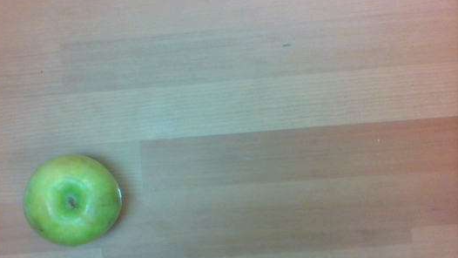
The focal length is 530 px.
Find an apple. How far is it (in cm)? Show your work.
Position in the image: (72, 201)
Opposite edges: (38, 233), (104, 167)
Span in the image = √((104 − 38)² + (233 − 167)²) = 93 px
Physical span ≈ 7.3 cm
Distance = focal length × physical span / span in the image = 530 × 7.3 / 93 = 41.6 cm
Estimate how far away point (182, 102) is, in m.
0.443
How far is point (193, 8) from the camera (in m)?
0.446
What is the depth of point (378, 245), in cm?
43.5
